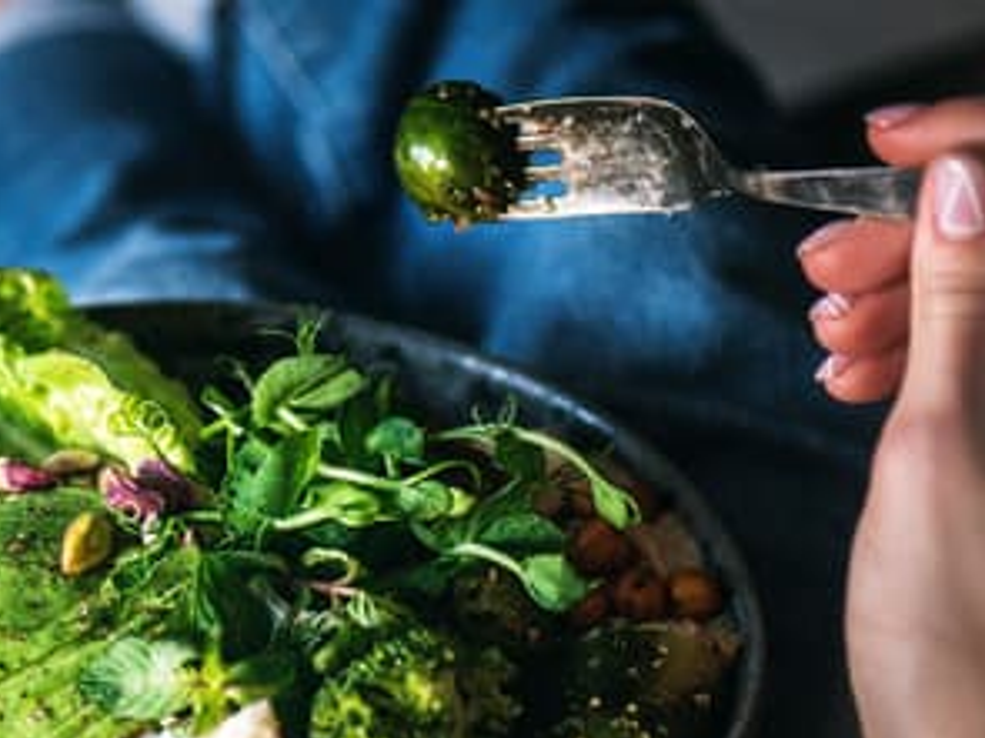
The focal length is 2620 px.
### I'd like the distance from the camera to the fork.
503 mm.

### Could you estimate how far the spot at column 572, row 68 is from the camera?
661 mm.

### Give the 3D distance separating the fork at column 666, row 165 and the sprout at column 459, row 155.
40 mm.

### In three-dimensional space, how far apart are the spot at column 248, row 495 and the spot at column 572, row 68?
224 mm.

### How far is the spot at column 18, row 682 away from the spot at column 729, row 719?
134 mm.

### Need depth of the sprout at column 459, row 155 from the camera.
497 mm.

